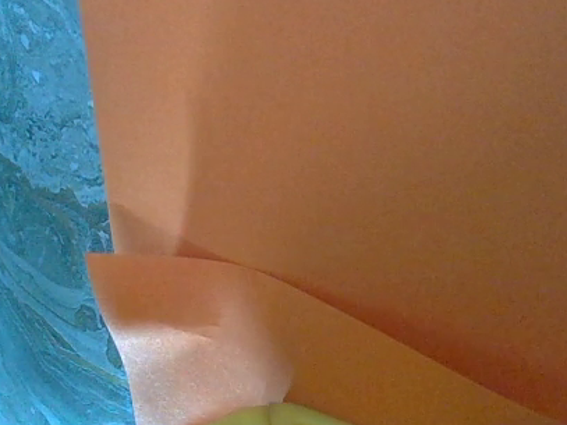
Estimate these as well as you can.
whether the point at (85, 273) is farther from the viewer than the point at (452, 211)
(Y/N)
Y
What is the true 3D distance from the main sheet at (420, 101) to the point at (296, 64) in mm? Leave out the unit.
17
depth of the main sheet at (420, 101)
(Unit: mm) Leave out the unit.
63
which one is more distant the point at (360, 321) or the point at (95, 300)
point at (95, 300)
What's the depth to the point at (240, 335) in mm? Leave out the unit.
91
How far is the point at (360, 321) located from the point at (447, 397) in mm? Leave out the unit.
15
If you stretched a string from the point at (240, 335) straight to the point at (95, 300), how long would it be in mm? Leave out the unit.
42
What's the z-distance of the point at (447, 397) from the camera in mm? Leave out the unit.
71
